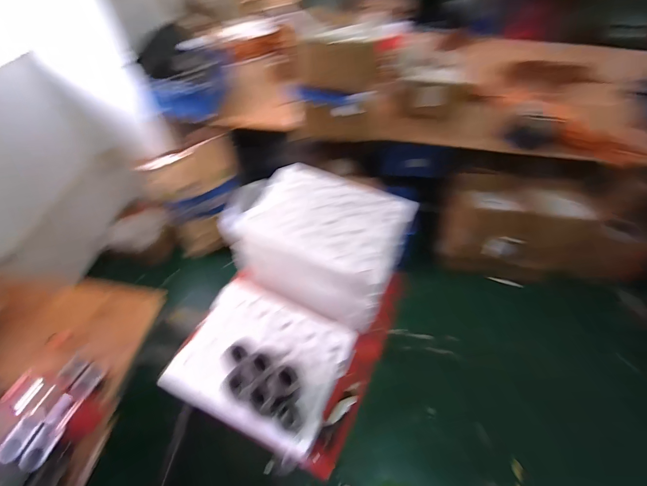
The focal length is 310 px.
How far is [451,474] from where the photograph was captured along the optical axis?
50.61 inches

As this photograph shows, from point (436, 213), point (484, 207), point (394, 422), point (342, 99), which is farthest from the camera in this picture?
point (436, 213)

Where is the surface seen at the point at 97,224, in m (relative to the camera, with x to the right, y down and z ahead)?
(-1.274, -0.104, 1.736)

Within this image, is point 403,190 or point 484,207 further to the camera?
point 403,190

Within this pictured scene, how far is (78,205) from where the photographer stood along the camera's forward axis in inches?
64.89

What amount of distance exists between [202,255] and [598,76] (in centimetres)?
272.5

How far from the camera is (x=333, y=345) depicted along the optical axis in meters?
0.767

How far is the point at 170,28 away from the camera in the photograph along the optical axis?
1.284 m

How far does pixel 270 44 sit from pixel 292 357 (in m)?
1.488

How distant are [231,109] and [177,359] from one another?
3.845 feet

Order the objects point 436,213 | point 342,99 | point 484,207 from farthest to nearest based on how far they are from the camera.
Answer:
1. point 436,213
2. point 484,207
3. point 342,99

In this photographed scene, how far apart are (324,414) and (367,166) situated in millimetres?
1410

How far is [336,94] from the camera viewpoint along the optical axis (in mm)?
1256

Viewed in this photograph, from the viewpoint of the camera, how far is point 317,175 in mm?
886

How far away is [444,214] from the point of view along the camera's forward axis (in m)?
1.745

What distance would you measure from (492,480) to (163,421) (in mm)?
1338

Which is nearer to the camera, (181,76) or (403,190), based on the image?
(181,76)

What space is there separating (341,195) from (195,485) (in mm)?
1282

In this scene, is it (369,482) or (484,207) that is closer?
(369,482)

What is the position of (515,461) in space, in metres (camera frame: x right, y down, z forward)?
(0.794, 0.906, 1.277)

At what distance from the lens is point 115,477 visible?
1.031 meters

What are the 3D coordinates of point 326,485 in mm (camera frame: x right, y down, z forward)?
(11, 935, 1188)

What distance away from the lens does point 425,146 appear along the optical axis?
1.584m
